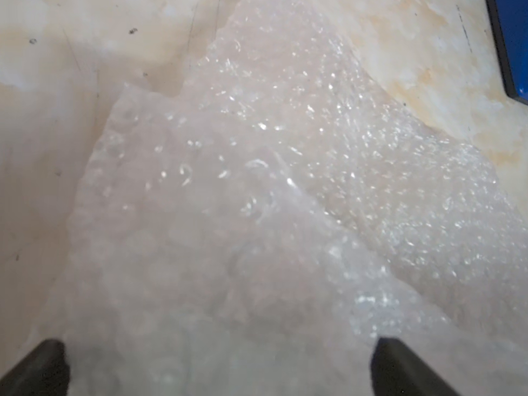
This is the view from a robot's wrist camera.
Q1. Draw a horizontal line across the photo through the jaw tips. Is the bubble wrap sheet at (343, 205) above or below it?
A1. above

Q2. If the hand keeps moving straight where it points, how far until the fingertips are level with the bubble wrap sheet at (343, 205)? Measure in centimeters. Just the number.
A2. 9.5

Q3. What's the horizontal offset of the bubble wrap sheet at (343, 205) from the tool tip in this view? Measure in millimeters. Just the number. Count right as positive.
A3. 66

